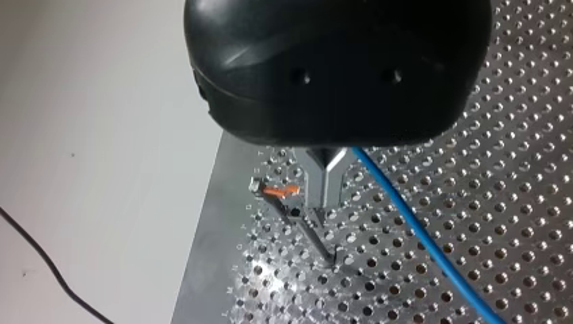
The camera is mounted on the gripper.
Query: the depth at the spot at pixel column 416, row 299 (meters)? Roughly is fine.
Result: Approximately 0.34 m.
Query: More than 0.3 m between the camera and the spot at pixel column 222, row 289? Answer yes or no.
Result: Yes.
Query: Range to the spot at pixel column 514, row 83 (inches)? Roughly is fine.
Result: Approximately 16 in.
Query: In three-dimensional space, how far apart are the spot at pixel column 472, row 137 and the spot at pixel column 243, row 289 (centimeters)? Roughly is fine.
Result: Approximately 25 cm.
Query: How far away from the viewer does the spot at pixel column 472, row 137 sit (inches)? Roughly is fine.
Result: Approximately 15 in.
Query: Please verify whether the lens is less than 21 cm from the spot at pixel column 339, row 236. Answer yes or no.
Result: No.
